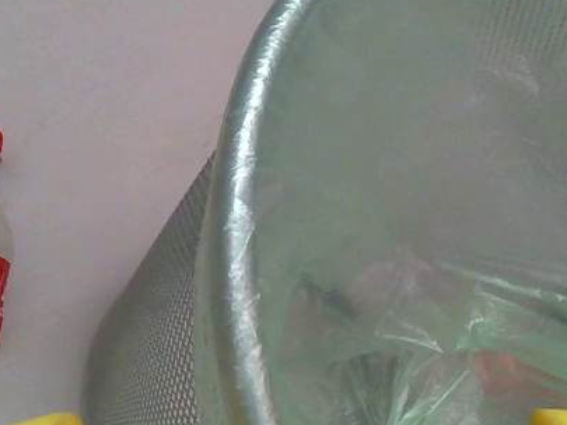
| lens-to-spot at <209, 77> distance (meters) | 0.463 |
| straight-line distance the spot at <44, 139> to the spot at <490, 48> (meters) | 0.288 |
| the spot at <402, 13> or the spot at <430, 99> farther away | spot at <430, 99> |
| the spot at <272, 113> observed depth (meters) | 0.123 |
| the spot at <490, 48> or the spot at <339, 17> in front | spot at <339, 17> |
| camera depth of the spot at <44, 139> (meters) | 0.375 |
